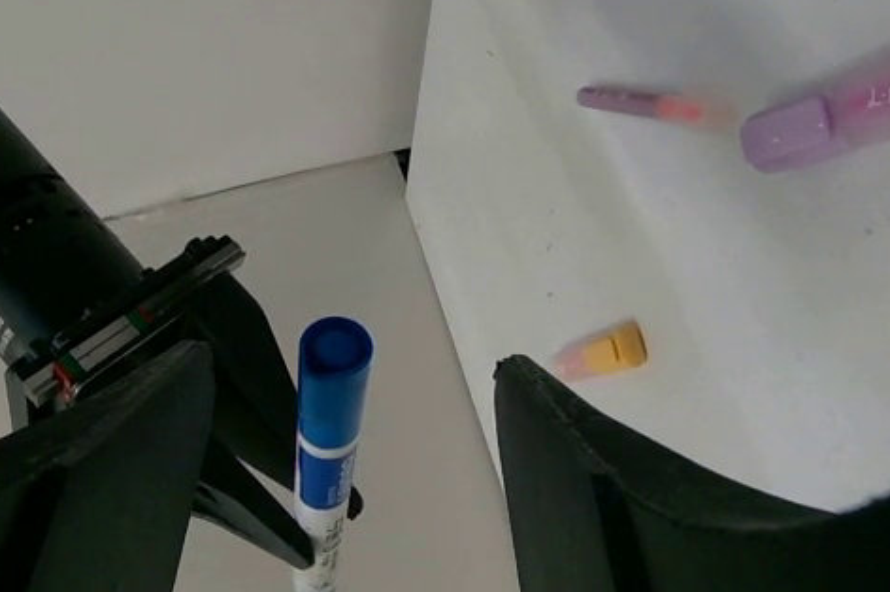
<question>Depth to the orange-capped highlighter at 613,351, please. Measure in inches.</question>
<answer>Roughly 16 in.</answer>
<question>Before the grasp: does the blue cap at 336,344 fit within a 1 in grip aperture? Write 1 for yes and 0 for no.</question>
<answer>1</answer>
